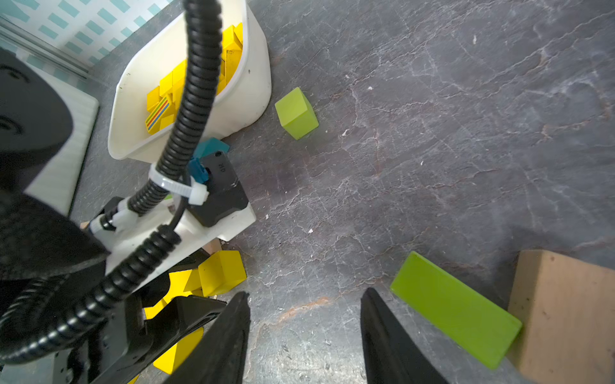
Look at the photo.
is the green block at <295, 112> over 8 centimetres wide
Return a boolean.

False

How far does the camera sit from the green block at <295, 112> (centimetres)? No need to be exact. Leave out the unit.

21

